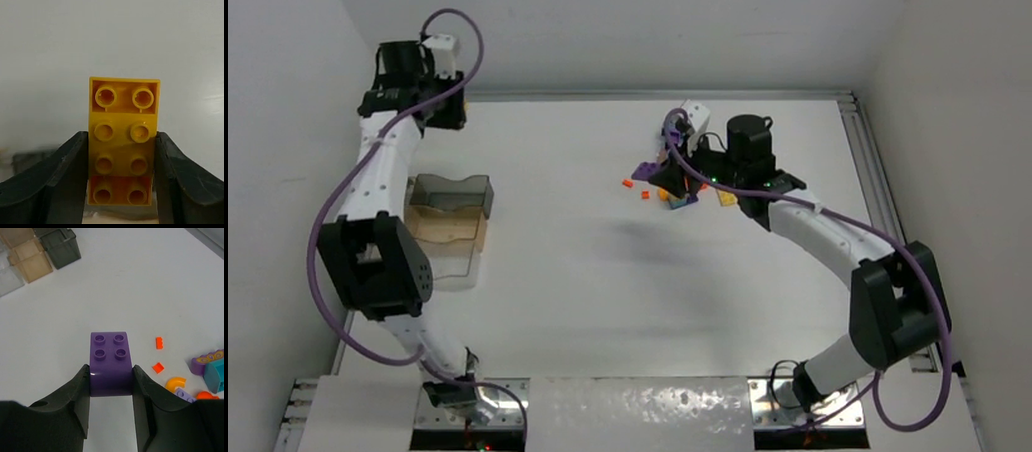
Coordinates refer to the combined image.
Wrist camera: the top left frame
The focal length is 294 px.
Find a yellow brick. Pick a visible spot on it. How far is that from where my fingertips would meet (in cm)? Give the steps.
Where the fingertips would meet: pixel (120, 137), depth: about 14.9 cm
Yellow brick: pixel (123, 131), depth: about 13.4 cm
Forward = object depth - fingertip depth = 13.4 - 14.9 = -1.5 cm
Right of the fingertips: about 0.2 cm
Down from the fingertips: about -0.4 cm
Distance = sqrt(forward^2 + right^2 + down^2) = sqrt((-1.5)^2 + 0.2^2 + (-0.4)^2) = 1.6 cm
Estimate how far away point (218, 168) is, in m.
0.368
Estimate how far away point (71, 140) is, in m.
0.130
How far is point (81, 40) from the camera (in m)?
0.376
